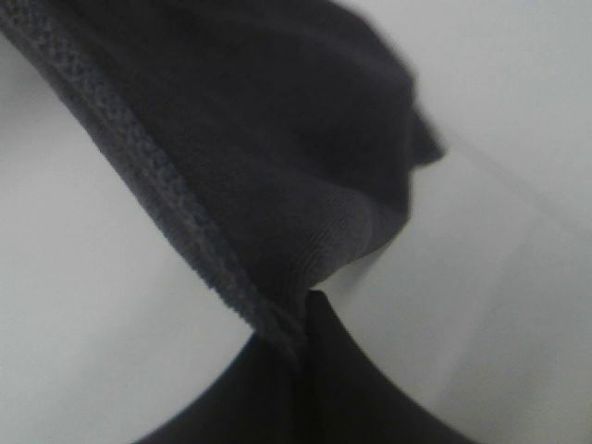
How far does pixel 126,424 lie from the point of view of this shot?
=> 21.9 centimetres
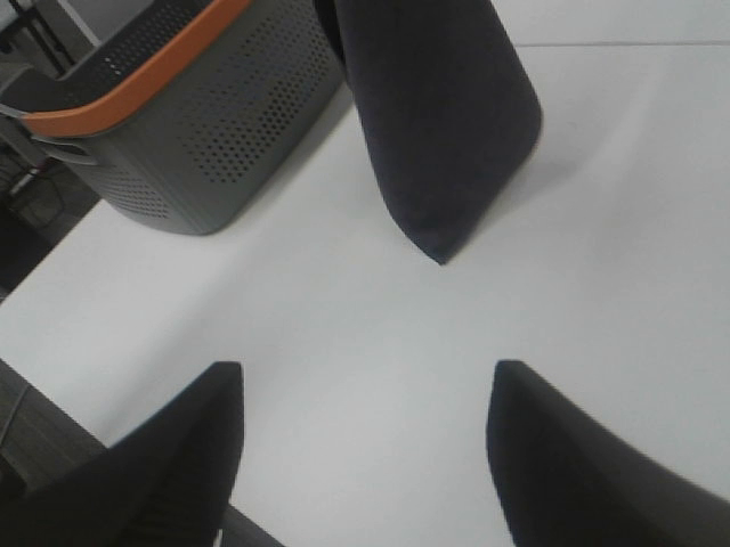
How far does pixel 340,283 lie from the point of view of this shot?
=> 47.4 centimetres
